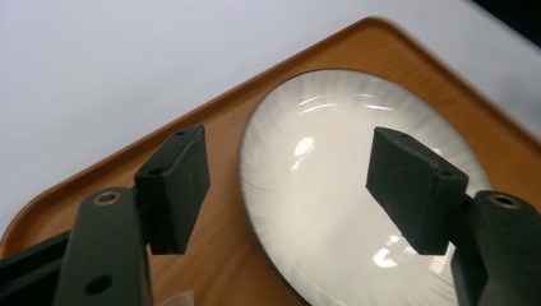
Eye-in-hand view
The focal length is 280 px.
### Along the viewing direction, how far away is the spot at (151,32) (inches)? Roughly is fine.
9 inches

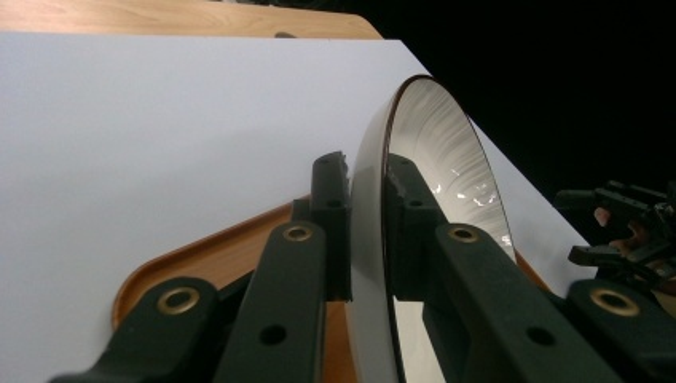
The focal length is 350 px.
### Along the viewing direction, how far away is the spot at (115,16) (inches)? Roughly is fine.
14 inches

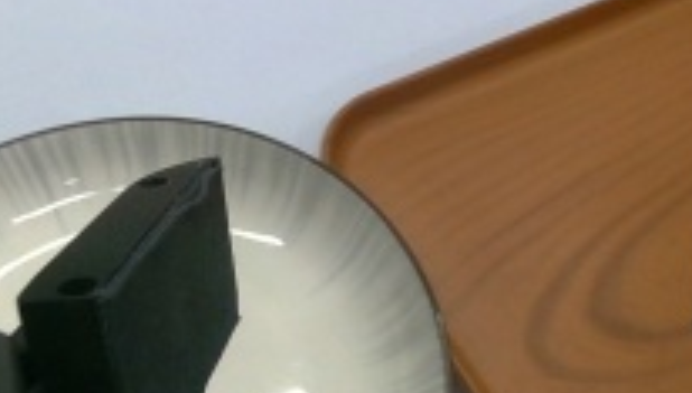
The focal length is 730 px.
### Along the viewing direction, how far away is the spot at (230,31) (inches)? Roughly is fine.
12 inches

